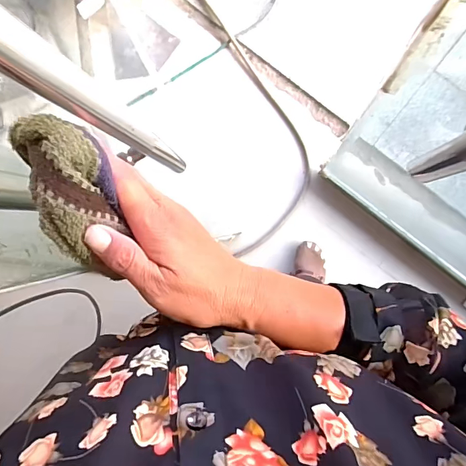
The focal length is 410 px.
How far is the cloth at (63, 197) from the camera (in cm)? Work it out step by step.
Opposite edges: (51, 114), (110, 277)
Physical span ≈ 10.7 cm
Span in pixels = √((110 - 51)² + (277 - 114)²) = 173 px
Distance from the camera = focal length · physical span / span in pixels = 410 · 10.7 / 173 = 25.4 cm
